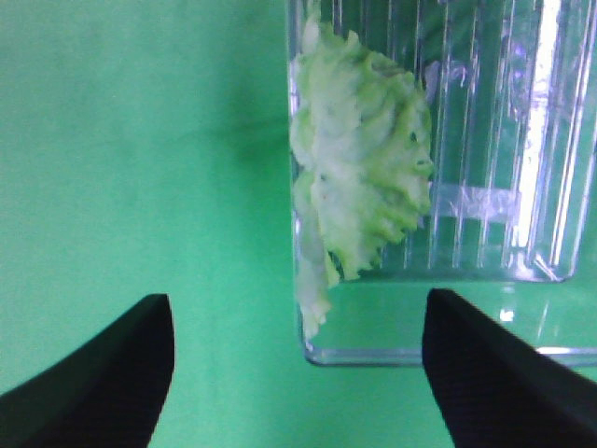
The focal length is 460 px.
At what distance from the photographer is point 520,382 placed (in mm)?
77

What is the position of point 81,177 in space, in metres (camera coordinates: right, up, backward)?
(-0.097, 0.012, -0.208)

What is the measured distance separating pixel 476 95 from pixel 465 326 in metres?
0.125

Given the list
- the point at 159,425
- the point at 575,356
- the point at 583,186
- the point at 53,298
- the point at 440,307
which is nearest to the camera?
the point at 440,307

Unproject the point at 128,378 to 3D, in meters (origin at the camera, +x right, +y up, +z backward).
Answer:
(-0.033, -0.034, -0.091)

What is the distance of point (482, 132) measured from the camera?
0.646ft

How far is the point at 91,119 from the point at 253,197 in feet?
0.252

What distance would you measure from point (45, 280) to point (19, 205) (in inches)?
1.51

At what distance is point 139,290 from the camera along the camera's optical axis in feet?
0.739

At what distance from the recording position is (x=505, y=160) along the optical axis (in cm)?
20.0

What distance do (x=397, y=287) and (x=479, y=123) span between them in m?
0.083

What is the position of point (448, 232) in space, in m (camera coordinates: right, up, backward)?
(0.069, -0.013, -0.211)

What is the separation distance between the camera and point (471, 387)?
0.094m

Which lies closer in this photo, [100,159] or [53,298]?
[100,159]

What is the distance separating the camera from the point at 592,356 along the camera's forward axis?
0.177 meters

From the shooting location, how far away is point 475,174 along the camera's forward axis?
0.202 metres

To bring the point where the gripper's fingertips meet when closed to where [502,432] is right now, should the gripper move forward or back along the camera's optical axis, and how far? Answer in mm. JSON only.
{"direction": "back", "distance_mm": 39}

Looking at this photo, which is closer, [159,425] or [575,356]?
[575,356]

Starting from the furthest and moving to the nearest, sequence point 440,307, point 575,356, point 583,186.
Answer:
point 583,186 → point 575,356 → point 440,307

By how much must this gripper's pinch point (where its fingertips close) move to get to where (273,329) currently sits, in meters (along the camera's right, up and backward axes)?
(-0.011, -0.031, -0.110)

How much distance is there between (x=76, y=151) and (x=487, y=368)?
18.5 centimetres

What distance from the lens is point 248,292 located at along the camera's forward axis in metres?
0.224

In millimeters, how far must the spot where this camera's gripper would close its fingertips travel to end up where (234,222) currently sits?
99

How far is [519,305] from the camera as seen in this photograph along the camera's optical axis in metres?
0.223

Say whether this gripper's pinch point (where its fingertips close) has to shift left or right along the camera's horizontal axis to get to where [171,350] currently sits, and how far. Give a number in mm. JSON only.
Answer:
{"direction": "left", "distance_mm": 32}

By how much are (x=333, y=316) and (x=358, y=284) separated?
0.096 ft

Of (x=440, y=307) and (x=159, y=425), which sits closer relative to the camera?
(x=440, y=307)
